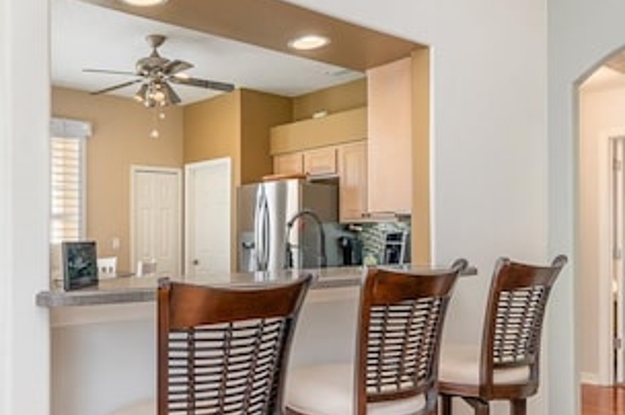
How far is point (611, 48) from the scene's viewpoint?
372cm

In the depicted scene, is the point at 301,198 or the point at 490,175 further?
the point at 301,198

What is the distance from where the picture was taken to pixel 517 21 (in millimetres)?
3652

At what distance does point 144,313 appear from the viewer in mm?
1784

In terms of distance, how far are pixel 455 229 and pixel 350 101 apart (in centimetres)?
345

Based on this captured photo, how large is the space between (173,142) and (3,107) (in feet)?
17.7

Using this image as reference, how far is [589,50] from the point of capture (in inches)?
149

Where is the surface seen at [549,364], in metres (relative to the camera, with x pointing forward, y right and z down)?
(3.82, 1.37, 0.95)

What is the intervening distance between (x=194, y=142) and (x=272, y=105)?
98 cm

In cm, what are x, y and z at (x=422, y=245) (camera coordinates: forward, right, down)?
(302, 50, 19)

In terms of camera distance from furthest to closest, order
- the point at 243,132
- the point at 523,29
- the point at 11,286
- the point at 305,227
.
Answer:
the point at 243,132, the point at 305,227, the point at 523,29, the point at 11,286

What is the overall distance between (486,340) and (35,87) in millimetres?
1770

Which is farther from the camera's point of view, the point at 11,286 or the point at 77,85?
the point at 77,85

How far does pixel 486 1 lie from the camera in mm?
3406

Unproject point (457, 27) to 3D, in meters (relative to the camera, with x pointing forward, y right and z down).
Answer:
(3.18, 0.69, -0.90)

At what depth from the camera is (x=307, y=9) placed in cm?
238

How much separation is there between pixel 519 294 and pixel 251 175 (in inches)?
166

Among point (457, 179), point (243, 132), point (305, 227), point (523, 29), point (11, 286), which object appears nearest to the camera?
point (11, 286)

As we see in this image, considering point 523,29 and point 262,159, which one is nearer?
point 523,29

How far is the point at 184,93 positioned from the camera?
20.5 ft

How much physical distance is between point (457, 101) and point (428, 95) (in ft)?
0.71

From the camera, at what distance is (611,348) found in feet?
18.1

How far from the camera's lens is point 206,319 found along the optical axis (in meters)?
1.27
